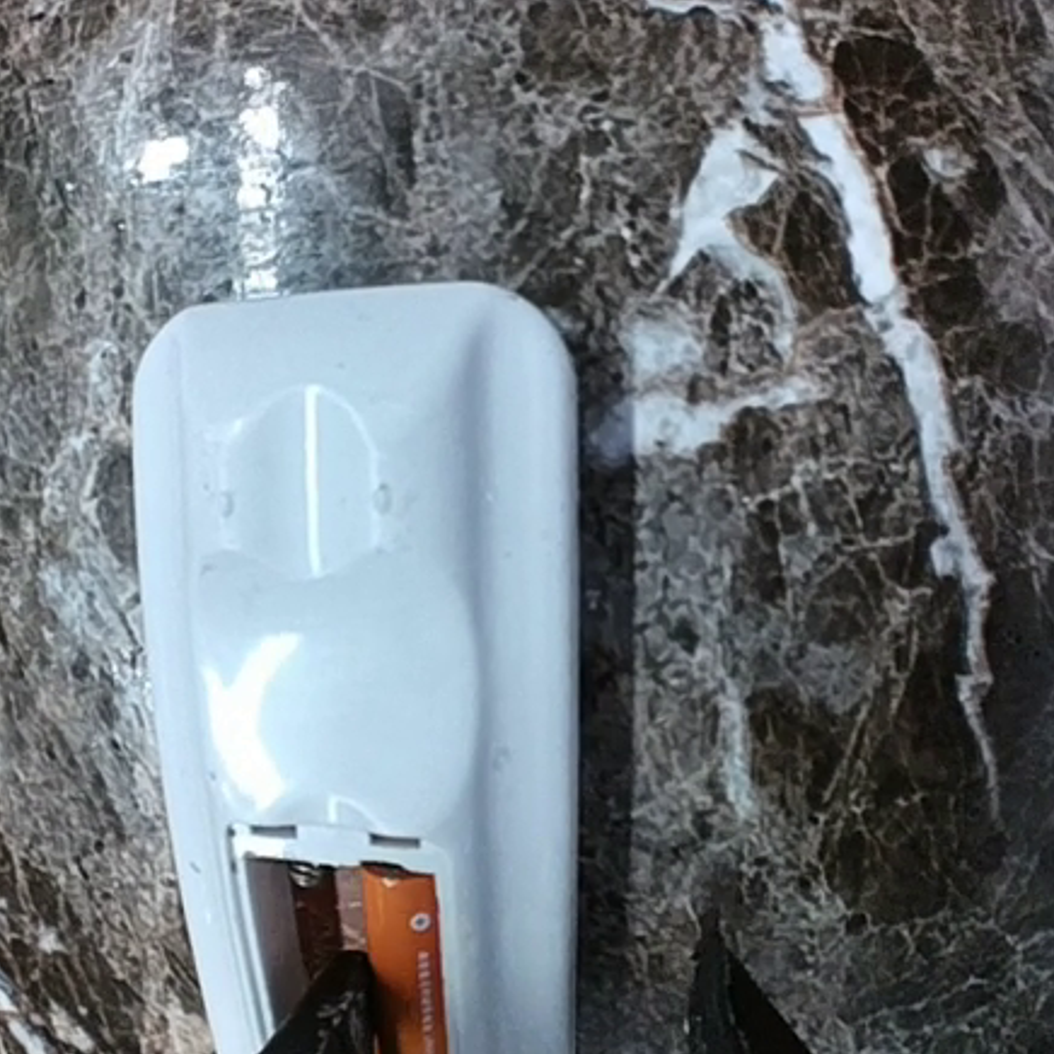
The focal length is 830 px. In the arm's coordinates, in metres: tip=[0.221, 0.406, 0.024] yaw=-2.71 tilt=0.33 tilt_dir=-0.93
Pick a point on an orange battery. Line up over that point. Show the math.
Orange battery: pixel (402, 1004)
Spot straight below the gripper: (531, 988)
Error right in the image ~ -0.014 m
Error up in the image ~ 0.003 m
Image right, in the arm's axes = (cos(yaw), sin(yaw)) = (cos(-2.71), sin(-2.71)) = (-0.908, -0.418)
Image up, in the arm's axes = (-sin(yaw), cos(yaw)) = (0.418, -0.908)
Move = error right * image right + error up * image up = -0.014 * (-0.908, -0.418) + 0.003 * (0.418, -0.908) = (0.014, 0.003) m
Goal = tip + move = (0.221, 0.406) + (0.014, 0.003) = (0.235, 0.409) m
Distance to move = sqrt(0.014**2 + 0.003**2) = 0.014 m
Lined up before moving (within 0.02 m)? 0.014 < 0.02, so yes
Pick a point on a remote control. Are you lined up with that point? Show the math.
Remote control: pixel (361, 641)
Spot straight below the gripper: (531, 988)
Error right in the image ~ -0.016 m
Error up in the image ~ 0.047 m
Image right, in the arm's axes = (cos(yaw), sin(yaw)) = (cos(-2.71), sin(-2.71)) = (-0.908, -0.418)
Image up, in the arm's axes = (-sin(yaw), cos(yaw)) = (0.418, -0.908)
Move = error right * image right + error up * image up = -0.016 * (-0.908, -0.418) + 0.047 * (0.418, -0.908) = (0.034, -0.036) m
Goal = tip + move = (0.221, 0.406) + (0.034, -0.036) = (0.255, 0.370) m
Distance to move = sqrt(0.034**2 + (-0.036)**2) = 0.050 m
Lined up (within 0.02 m)? 0.050 >= 0.02, so no
